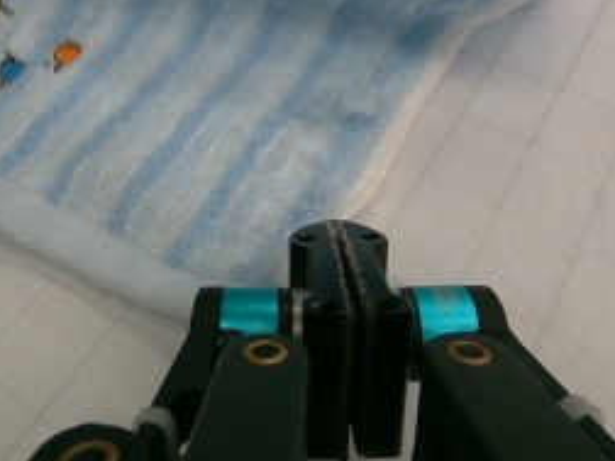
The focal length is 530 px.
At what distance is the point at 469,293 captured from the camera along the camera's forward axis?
0.083 m

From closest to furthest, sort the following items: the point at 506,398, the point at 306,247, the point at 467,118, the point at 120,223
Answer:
the point at 506,398, the point at 306,247, the point at 120,223, the point at 467,118

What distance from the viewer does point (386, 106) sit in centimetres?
14.6

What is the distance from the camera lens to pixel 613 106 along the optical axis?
0.490 ft

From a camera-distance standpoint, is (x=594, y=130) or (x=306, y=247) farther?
(x=594, y=130)

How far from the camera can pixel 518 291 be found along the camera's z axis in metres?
0.119

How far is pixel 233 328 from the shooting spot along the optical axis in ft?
0.259

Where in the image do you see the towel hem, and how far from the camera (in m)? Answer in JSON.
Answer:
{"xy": [164, 286], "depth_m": 0.117}

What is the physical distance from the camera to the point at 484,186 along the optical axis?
13.4cm

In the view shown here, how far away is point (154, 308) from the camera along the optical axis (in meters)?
0.115

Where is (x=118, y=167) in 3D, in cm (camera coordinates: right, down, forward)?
(-4.9, -1.6, 13.4)

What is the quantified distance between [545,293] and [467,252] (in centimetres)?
1.9

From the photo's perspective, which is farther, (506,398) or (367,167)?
(367,167)

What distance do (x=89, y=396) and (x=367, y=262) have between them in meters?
0.064

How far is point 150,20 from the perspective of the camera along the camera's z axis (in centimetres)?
16.3

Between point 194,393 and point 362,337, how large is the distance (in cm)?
2.5

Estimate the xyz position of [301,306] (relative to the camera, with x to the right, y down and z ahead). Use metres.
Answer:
(-0.001, 0.011, 0.080)

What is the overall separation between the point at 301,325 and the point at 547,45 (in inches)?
5.09
